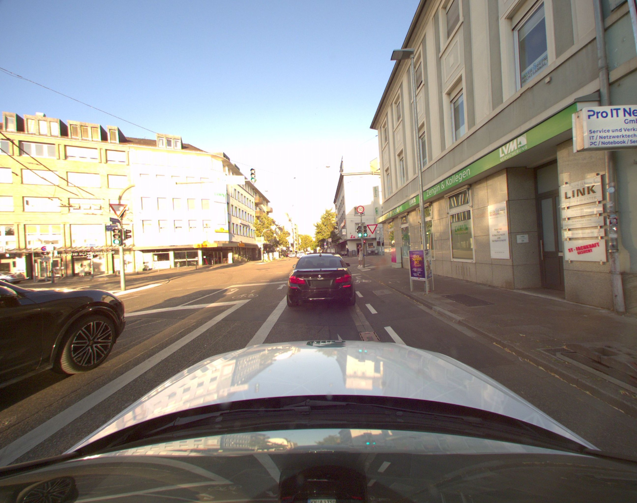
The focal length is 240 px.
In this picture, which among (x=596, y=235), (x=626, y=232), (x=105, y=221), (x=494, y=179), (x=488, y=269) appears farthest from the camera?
(x=105, y=221)

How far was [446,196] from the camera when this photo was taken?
30.3ft

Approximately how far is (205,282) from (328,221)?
1524 inches

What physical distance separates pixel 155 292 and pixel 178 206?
1308 inches

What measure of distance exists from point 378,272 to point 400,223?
12.0 ft

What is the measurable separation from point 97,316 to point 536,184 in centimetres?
972

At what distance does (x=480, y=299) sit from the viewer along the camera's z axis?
18.6 feet

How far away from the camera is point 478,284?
7.60 meters

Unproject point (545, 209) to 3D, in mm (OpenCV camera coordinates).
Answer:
(5757, -1043, 6154)

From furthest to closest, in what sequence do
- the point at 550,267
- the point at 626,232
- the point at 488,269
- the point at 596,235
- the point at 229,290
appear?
the point at 229,290 → the point at 488,269 → the point at 550,267 → the point at 596,235 → the point at 626,232

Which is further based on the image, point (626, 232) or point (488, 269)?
point (488, 269)

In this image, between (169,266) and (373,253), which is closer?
(169,266)

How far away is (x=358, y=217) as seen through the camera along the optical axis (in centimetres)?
4686

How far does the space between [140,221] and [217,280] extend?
83.8ft

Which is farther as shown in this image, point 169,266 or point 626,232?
point 169,266

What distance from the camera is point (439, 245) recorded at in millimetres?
10225

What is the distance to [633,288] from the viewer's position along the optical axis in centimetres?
387

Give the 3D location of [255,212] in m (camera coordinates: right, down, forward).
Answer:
(-15.25, -8.38, 53.89)

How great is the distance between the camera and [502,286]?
6.78 m

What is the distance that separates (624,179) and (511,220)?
250 cm

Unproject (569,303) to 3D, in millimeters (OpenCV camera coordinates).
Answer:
(4938, 1056, 4783)

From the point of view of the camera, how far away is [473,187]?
7764 millimetres

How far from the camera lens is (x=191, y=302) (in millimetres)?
7616
